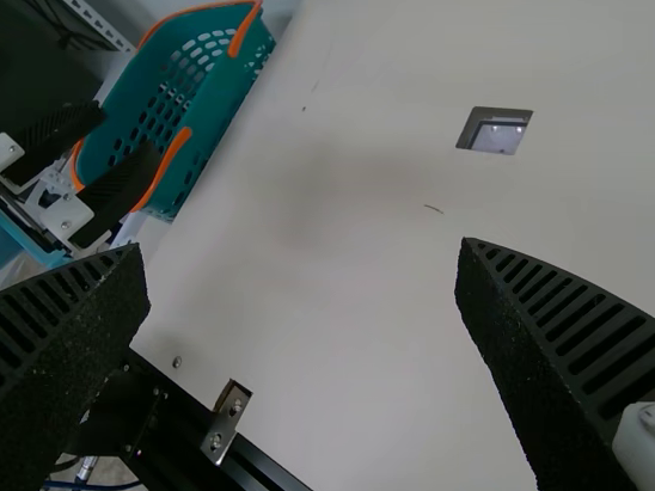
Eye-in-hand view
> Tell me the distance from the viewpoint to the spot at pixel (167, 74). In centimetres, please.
The camera is 87.3 cm from the spot at pixel (167, 74).
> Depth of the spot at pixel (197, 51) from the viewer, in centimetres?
Somewhere near 88.1 cm.
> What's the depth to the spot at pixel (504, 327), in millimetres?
It's roughly 92 mm from the lens.
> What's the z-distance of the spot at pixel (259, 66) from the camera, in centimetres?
Roughly 73.1 cm.
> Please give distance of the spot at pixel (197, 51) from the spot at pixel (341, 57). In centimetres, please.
About 37.3 cm, straight-line.
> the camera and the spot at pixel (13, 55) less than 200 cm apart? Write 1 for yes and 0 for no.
1
